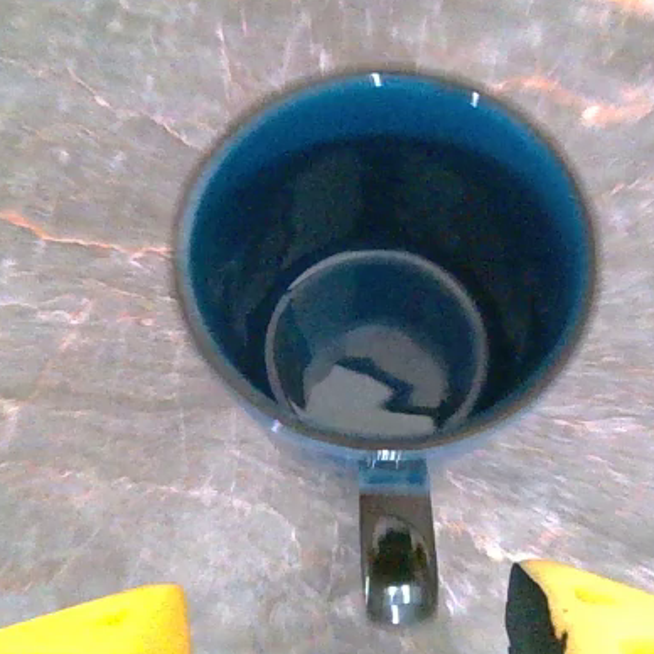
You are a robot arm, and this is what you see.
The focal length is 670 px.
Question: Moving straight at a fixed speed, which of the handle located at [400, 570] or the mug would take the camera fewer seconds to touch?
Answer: the handle

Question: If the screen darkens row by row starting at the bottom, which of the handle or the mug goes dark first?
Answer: the handle

